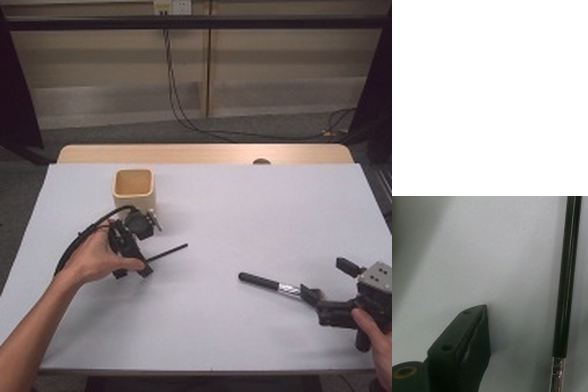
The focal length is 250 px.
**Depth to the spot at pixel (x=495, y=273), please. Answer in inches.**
Roughly 4.2 inches.

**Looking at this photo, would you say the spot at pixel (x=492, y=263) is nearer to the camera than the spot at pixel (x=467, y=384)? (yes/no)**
No.

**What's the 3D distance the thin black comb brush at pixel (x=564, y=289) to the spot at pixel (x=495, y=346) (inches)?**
Roughly 1.5 inches.

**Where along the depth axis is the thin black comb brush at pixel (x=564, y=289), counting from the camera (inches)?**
Roughly 3.9 inches.

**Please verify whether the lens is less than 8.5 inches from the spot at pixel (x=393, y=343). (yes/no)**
Yes.

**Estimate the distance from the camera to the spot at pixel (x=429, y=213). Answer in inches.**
Roughly 4.3 inches.

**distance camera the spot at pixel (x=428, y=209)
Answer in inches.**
Roughly 4.3 inches.

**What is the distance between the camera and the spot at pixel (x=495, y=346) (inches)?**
Roughly 4.2 inches.

